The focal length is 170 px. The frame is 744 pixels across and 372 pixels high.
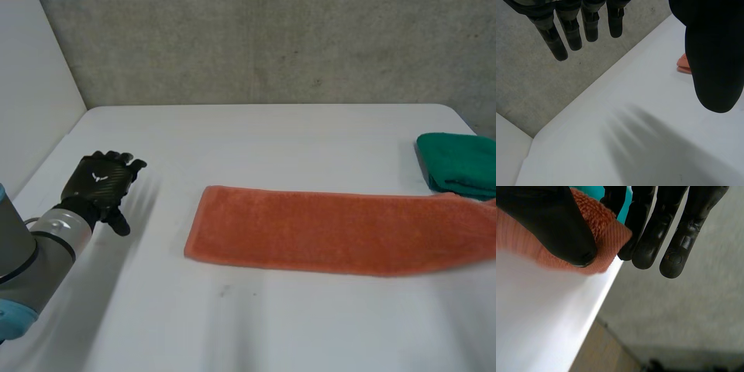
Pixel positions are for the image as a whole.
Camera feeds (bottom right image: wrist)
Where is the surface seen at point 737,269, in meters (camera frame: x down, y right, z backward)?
(-0.040, 0.490, -0.726)

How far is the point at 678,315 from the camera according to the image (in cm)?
106.3

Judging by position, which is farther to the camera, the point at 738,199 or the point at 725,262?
the point at 725,262

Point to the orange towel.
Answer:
[607, 235]

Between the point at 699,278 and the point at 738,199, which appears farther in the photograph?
the point at 699,278

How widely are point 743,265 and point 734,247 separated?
0.096 m

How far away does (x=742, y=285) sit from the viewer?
76.8 cm

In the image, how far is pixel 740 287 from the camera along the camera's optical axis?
2.563ft

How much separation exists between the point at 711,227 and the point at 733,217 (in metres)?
0.074

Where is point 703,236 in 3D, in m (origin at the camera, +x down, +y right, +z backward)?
(-0.169, 0.331, -0.684)

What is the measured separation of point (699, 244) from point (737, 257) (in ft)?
0.513

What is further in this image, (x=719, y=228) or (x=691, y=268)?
(x=691, y=268)

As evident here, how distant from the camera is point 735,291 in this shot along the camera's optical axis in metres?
0.801

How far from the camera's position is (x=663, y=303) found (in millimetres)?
1038

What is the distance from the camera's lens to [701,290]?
86.8 centimetres

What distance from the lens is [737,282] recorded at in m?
0.766

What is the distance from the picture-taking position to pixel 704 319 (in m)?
1.000

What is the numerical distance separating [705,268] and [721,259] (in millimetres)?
81
